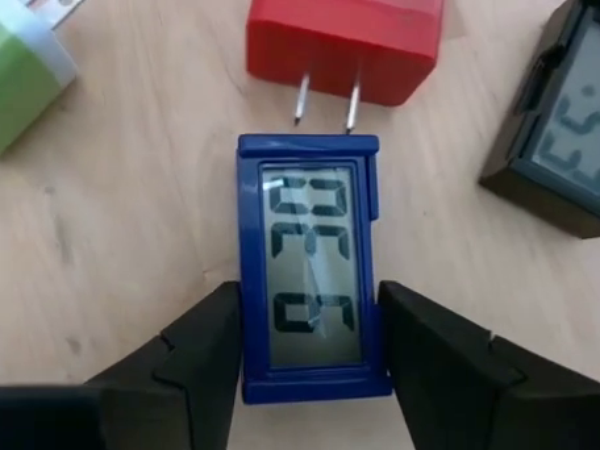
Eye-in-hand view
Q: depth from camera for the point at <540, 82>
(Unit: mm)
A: 115
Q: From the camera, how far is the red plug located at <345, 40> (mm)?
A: 96
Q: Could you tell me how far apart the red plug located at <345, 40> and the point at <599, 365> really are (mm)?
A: 105
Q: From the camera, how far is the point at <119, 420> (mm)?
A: 38
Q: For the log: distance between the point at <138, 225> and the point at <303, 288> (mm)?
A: 45
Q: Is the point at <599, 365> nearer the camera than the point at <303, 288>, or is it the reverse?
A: point at <303, 288>
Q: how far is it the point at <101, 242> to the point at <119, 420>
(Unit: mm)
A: 75
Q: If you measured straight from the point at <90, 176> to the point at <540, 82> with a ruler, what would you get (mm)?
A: 120
